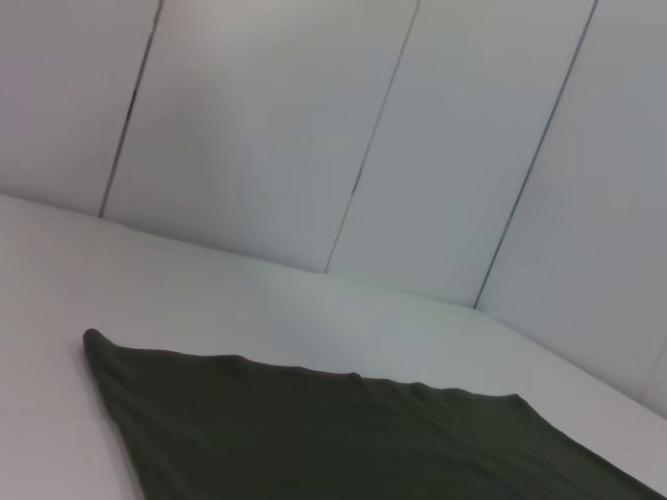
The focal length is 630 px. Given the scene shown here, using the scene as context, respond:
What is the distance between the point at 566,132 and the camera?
1.239 m

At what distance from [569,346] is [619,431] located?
0.339 metres

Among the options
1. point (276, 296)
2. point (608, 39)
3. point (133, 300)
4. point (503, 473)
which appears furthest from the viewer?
point (608, 39)

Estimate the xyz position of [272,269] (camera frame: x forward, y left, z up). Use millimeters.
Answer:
(1040, 88, -25)

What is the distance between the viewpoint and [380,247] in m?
1.175

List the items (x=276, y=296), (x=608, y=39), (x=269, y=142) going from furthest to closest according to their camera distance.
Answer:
(x=608, y=39), (x=269, y=142), (x=276, y=296)

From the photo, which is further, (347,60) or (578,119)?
(578,119)

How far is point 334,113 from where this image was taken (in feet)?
3.445

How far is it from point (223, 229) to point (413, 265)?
391 mm

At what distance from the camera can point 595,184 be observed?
1.165 metres

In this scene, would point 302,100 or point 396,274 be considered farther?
point 396,274

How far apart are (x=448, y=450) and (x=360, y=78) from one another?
26.92 inches

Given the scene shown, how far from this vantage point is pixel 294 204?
1.070m

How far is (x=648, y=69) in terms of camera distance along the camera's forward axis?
1.126 m

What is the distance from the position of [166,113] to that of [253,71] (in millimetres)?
148

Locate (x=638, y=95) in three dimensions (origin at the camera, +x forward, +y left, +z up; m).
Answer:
(1.130, -0.550, 0.280)

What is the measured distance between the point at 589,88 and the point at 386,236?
0.484 m

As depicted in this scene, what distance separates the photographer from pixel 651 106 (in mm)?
1105

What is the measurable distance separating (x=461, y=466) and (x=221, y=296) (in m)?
0.370

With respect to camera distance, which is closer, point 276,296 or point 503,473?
point 503,473

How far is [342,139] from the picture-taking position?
1.071m

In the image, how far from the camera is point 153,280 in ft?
2.450

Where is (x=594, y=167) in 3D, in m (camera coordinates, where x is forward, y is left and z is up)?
(1.174, -0.492, 0.159)
